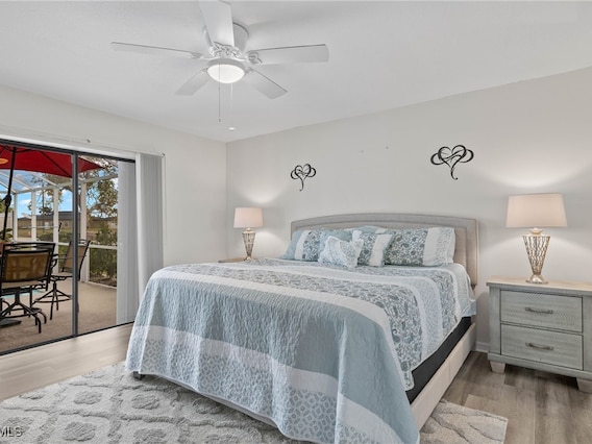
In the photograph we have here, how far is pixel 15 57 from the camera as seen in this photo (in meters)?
2.50

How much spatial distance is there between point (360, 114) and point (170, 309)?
9.52 ft

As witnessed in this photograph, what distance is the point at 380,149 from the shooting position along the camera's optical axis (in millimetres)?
3845

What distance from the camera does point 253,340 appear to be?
1.89 meters

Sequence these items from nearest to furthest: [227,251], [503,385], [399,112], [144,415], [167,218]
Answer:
1. [144,415]
2. [503,385]
3. [399,112]
4. [167,218]
5. [227,251]

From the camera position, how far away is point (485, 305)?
10.7ft

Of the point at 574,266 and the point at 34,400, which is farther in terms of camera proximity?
the point at 574,266

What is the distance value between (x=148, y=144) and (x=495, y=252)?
3.98 metres

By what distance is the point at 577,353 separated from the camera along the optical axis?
247 centimetres

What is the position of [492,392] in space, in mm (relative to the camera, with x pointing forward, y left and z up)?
(2444, -1365, -1187)

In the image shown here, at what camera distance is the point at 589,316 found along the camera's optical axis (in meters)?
2.45

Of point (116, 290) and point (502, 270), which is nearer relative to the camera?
point (502, 270)

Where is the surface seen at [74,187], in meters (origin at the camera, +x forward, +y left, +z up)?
(3.69, 2.45, 0.39)

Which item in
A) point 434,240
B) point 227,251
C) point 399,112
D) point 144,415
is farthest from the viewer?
point 227,251

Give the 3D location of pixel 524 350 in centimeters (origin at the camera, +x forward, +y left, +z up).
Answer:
(265, -172, -97)

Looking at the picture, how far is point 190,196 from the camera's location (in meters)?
4.71

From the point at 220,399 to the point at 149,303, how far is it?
34.5 inches

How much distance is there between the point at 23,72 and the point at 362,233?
3.24 m

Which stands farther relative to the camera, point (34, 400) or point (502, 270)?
point (502, 270)

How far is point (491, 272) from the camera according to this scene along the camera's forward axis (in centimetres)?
323

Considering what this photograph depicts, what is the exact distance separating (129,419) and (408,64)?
3137 mm

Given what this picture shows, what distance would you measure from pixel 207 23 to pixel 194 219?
3272mm

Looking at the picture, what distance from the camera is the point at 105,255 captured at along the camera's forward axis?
4.14 meters
